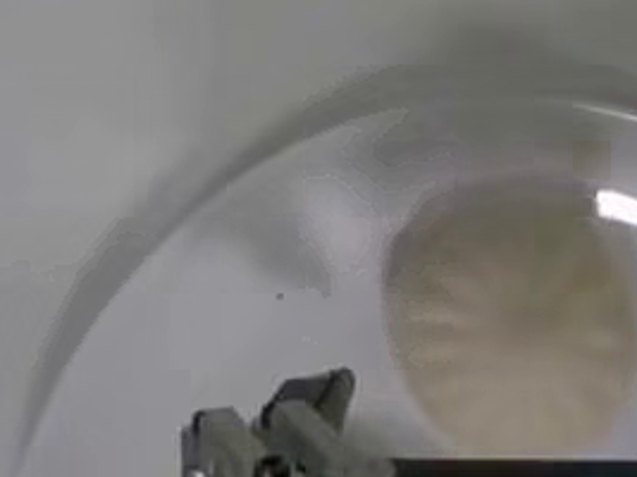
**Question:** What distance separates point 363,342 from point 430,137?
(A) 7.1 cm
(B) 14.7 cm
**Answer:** A

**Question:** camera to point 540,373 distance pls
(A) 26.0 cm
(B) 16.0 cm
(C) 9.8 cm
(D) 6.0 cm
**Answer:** A

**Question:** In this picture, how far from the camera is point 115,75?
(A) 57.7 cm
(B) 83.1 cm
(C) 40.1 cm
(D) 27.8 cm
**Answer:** D

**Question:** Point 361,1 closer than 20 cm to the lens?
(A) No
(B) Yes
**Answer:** A

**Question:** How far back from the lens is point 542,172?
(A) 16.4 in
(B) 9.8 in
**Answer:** B

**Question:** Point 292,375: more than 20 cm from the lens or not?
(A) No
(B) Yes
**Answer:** B

